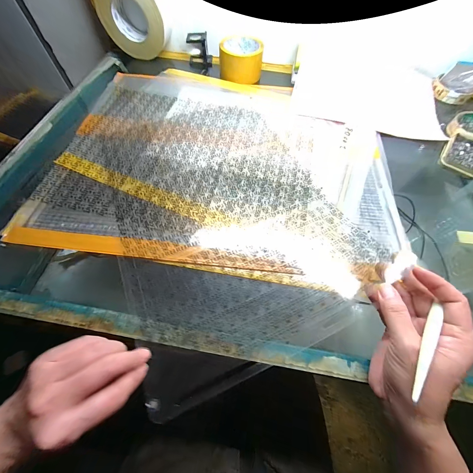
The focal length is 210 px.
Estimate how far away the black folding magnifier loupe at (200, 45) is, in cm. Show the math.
Opposite edges: (197, 32), (203, 75)
Physical size: about 10.3 cm
Apparent size = sqrt((203 - 197)^2 + (75 - 32)^2) = 43 px
Depth = focal length * physical size / apparent size = 210 * 10.3 / 43 = 50.3 cm
